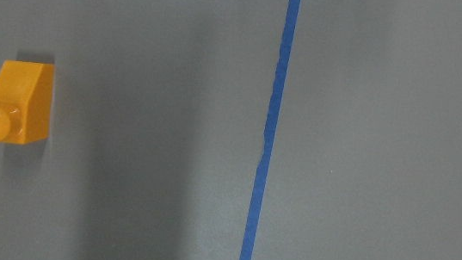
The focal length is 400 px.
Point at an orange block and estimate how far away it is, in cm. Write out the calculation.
Position in the image: (24, 83)
Edge pixels: (19, 143), (25, 62)
Span in pixels = sqrt((25 - 19)^2 + (143 - 62)^2) = 81 px
Actual span ≈ 6.5 cm
Distance = focal length * actual span / span in pixels = 400 * 6.5 / 81 = 32.1 cm
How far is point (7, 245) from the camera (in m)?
0.338
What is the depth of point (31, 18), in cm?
33.7
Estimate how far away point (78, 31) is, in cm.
34.0
